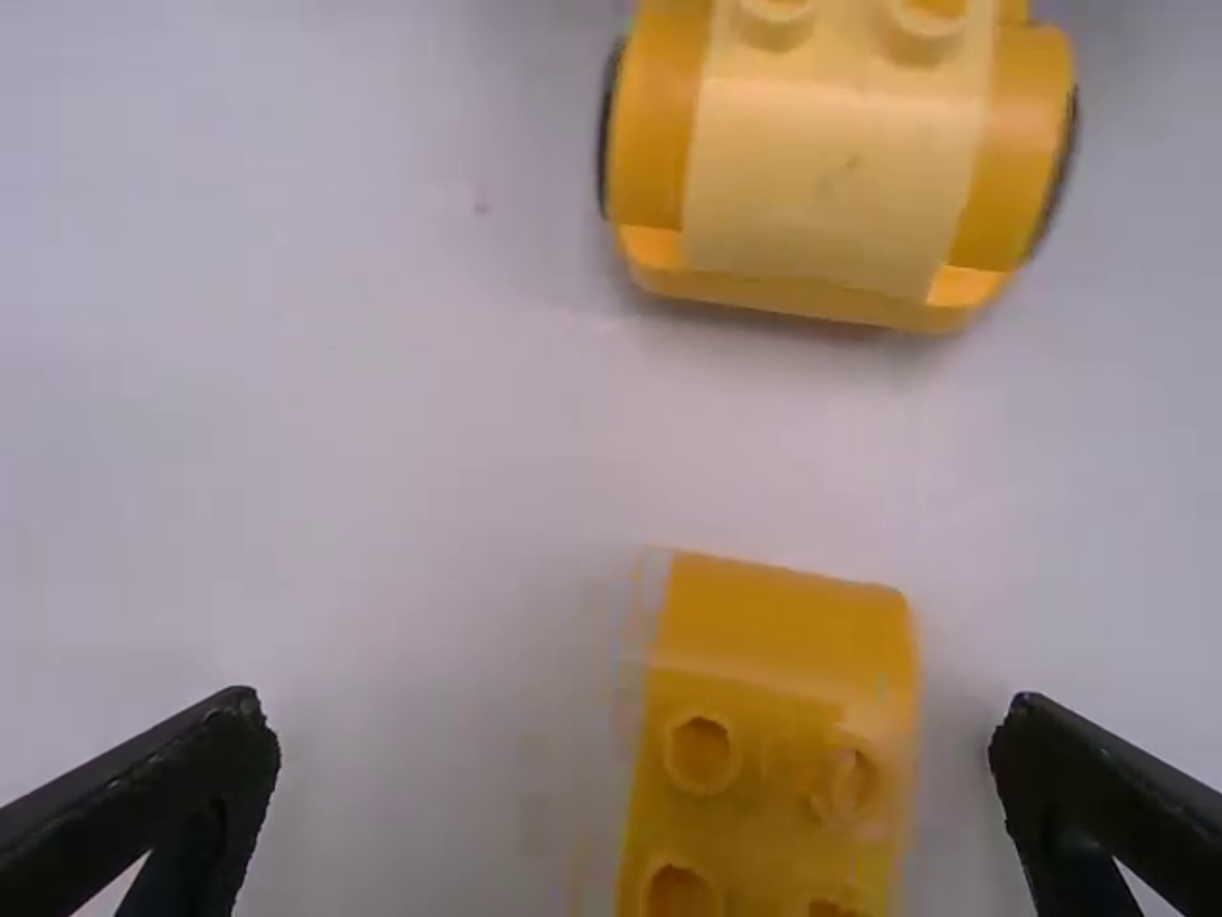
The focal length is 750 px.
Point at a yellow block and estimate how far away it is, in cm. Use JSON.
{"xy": [764, 767], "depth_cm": 8.4}
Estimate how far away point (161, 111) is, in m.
0.140
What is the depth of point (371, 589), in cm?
11.6
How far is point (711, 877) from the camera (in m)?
0.082
